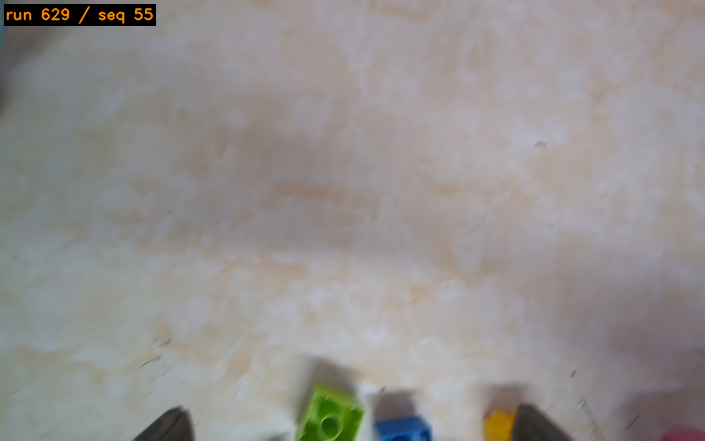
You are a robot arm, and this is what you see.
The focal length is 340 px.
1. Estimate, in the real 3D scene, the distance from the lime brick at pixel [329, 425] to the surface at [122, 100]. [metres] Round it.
0.23 metres
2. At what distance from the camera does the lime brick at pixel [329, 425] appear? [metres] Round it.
0.19 metres
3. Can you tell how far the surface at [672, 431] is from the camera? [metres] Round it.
0.24 metres
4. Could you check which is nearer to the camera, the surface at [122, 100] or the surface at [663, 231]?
The surface at [122, 100]
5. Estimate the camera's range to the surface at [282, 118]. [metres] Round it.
0.23 metres
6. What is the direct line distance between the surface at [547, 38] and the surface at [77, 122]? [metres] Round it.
0.35 metres
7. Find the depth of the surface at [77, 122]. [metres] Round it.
0.21 metres
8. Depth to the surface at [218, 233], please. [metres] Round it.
0.22 metres
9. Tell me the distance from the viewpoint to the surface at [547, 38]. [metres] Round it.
0.28 metres
